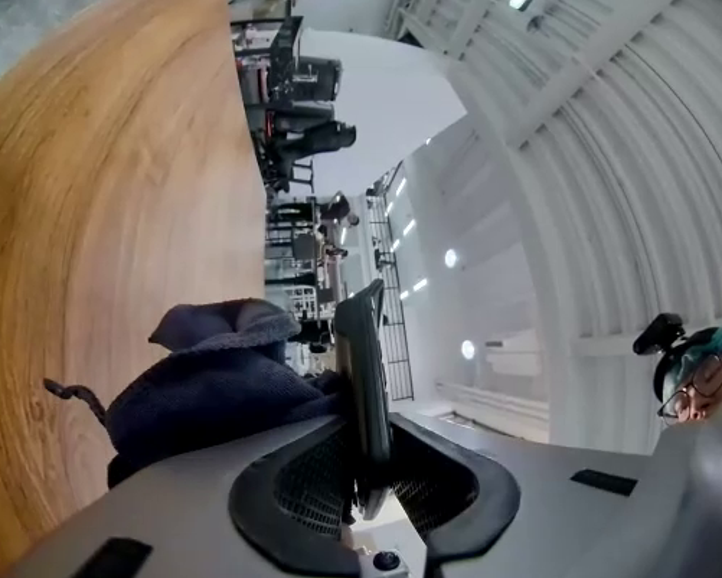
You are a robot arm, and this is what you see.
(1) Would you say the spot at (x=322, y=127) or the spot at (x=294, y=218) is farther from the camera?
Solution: The spot at (x=294, y=218)
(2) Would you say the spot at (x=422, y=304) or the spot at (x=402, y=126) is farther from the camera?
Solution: The spot at (x=422, y=304)
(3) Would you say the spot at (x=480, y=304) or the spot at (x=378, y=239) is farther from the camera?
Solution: The spot at (x=378, y=239)
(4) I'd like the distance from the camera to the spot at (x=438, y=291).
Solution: 650 centimetres
